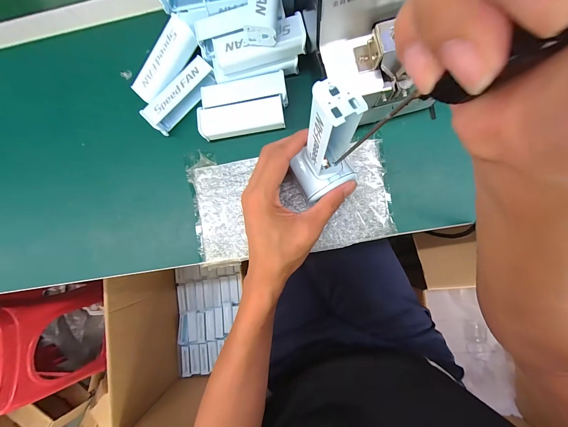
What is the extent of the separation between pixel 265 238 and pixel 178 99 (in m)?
0.21

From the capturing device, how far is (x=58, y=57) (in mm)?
611

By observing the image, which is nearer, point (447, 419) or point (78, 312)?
point (447, 419)

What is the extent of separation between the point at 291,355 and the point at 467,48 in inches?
17.72

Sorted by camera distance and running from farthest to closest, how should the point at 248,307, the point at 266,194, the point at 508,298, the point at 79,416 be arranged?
the point at 79,416, the point at 248,307, the point at 266,194, the point at 508,298

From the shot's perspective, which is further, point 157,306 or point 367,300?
point 157,306

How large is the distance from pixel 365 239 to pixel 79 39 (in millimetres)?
828

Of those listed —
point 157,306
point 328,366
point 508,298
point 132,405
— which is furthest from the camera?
point 157,306

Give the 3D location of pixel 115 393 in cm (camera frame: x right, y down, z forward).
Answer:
(-41.7, 44.4, 64.9)

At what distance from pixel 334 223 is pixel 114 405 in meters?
0.74

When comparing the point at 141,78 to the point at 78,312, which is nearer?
the point at 141,78

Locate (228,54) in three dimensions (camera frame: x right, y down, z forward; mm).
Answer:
(-61, -175, 289)

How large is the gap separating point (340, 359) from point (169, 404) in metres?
0.73

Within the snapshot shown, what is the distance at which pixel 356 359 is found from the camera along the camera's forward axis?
1.253 ft

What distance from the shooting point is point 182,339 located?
94.1cm

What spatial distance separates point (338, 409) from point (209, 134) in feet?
1.21

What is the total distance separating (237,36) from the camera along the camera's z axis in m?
0.29

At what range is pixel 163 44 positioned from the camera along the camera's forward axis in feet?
1.00

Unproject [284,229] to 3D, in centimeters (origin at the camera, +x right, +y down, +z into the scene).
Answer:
(0.0, 1.5, 24.8)

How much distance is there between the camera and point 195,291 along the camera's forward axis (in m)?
0.98

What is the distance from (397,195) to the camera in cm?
30.3

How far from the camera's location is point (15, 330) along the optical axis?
0.68 meters

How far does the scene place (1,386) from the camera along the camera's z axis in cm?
65.5
